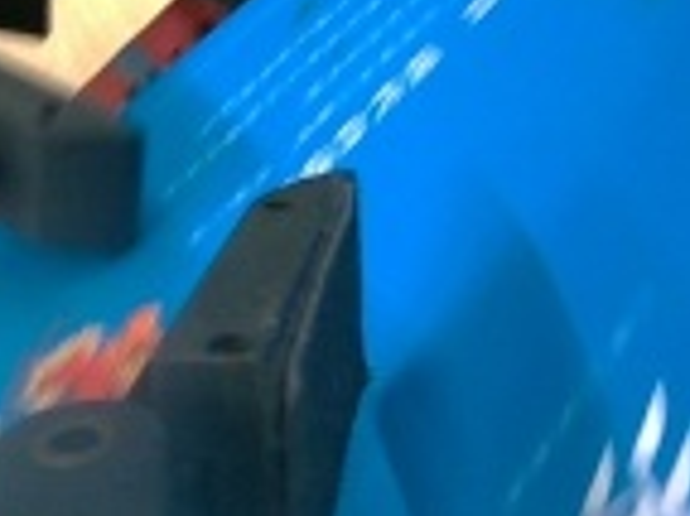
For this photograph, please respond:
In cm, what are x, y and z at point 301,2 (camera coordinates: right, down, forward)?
(-0.6, -4.1, 16.7)

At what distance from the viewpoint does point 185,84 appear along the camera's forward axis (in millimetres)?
170

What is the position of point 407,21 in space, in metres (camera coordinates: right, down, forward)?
(0.009, -0.035, 0.152)

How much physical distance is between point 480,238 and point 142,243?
0.054 metres

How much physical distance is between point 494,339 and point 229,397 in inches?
1.99

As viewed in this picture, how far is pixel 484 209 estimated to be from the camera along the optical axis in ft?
0.410

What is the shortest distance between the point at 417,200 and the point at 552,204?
0.020m

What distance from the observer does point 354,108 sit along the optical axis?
0.148 m

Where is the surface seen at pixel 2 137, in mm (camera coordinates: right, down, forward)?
(-43, -16, 142)

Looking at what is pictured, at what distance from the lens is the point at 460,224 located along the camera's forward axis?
0.413 feet

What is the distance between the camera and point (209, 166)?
156 millimetres

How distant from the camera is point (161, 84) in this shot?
0.174m

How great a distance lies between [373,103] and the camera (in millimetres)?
146

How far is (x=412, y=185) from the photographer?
5.27 inches

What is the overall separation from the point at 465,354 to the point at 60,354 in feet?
0.206

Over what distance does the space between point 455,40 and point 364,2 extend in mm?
21

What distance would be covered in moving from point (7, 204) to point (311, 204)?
0.234ft

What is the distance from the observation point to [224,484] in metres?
0.071
